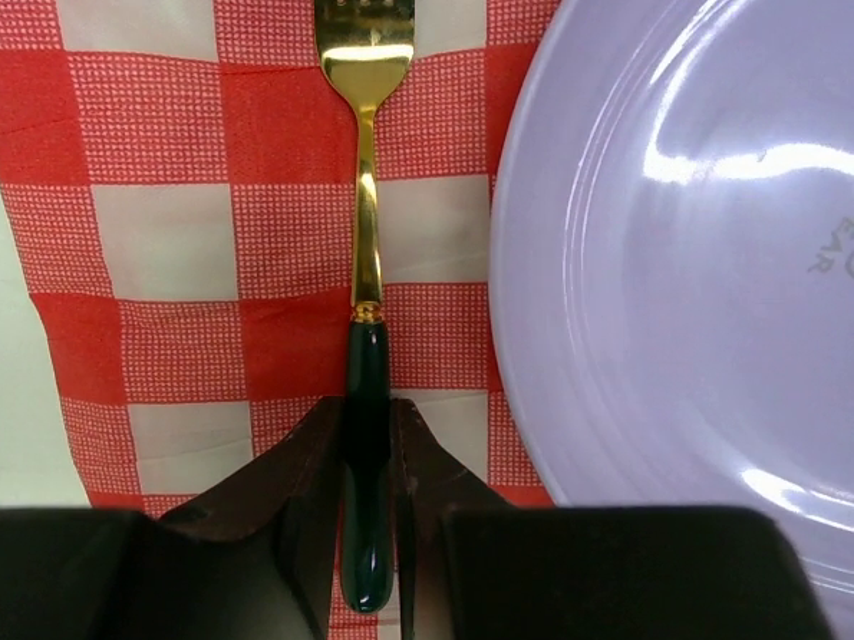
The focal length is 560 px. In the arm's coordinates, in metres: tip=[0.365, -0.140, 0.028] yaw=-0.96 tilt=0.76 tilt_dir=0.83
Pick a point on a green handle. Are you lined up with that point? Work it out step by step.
Green handle: at (368, 546)
Going straight down, the gripper lands at: (376, 407)
Gap right in the picture ≈ 0.000 m
Gap up in the picture ≈ -0.034 m
Picture right, in the arm's axes = (cos(yaw), sin(yaw)) = (cos(-0.96), sin(-0.96)) = (0.574, -0.819)
Picture up, in the arm's axes = (-sin(yaw), cos(yaw)) = (0.819, 0.574)
Move = gap right * picture right + gap up * picture up = 0.000 * (0.574, -0.819) + (-0.034) * (0.819, 0.574) = (-0.028, -0.020) m
Goal = tip + move = (0.365, -0.140) + (-0.028, -0.020) = (0.337, -0.160) m
Distance to move = sqrt((-0.028)^2 + (-0.020)^2) = 0.034 m
Lined up (within 0.02 m)? 0.034 >= 0.02, so no
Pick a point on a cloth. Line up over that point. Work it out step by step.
Cloth: at (170, 131)
Going straight down, the gripper lands at: (376, 407)
Gap right in the picture ≈ -0.041 m
Gap up in the picture ≈ 0.069 m
Picture right, in the arm's axes = (cos(yaw), sin(yaw)) = (cos(-0.96), sin(-0.96)) = (0.574, -0.819)
Picture up, in the arm's axes = (-sin(yaw), cos(yaw)) = (0.819, 0.574)
Move = gap right * picture right + gap up * picture up = -0.041 * (0.574, -0.819) + 0.069 * (0.819, 0.574) = (0.033, 0.073) m
Goal = tip + move = (0.365, -0.140) + (0.033, 0.073) = (0.398, -0.067) m
Distance to move = sqrt(0.033^2 + 0.073^2) = 0.080 m
Lined up before moving (within 0.02 m)? 0.080 >= 0.02, so no
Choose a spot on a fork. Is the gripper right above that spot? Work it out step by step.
Fork: at (363, 30)
Going straight down, the gripper lands at: (376, 407)
Gap right in the picture ≈ 0.001 m
Gap up in the picture ≈ 0.091 m
Picture right, in the arm's axes = (cos(yaw), sin(yaw)) = (cos(-0.96), sin(-0.96)) = (0.574, -0.819)
Picture up, in the arm's axes = (-sin(yaw), cos(yaw)) = (0.819, 0.574)
Move = gap right * picture right + gap up * picture up = 0.001 * (0.574, -0.819) + 0.091 * (0.819, 0.574) = (0.075, 0.051) m
Goal = tip + move = (0.365, -0.140) + (0.075, 0.051) = (0.440, -0.089) m
Distance to move = sqrt(0.075^2 + 0.051^2) = 0.091 m
Lined up (within 0.02 m)? 0.091 >= 0.02, so no
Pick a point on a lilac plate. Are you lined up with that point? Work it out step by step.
Lilac plate: at (673, 253)
Going straight down, the gripper lands at: (376, 407)
Gap right in the picture ≈ 0.072 m
Gap up in the picture ≈ 0.040 m
Picture right, in the arm's axes = (cos(yaw), sin(yaw)) = (cos(-0.96), sin(-0.96)) = (0.574, -0.819)
Picture up, in the arm's axes = (-sin(yaw), cos(yaw)) = (0.819, 0.574)
Move = gap right * picture right + gap up * picture up = 0.072 * (0.574, -0.819) + 0.040 * (0.819, 0.574) = (0.074, -0.036) m
Goal = tip + move = (0.365, -0.140) + (0.074, -0.036) = (0.439, -0.176) m
Distance to move = sqrt(0.074^2 + (-0.036)^2) = 0.082 m
Lined up (within 0.02 m)? 0.082 >= 0.02, so no
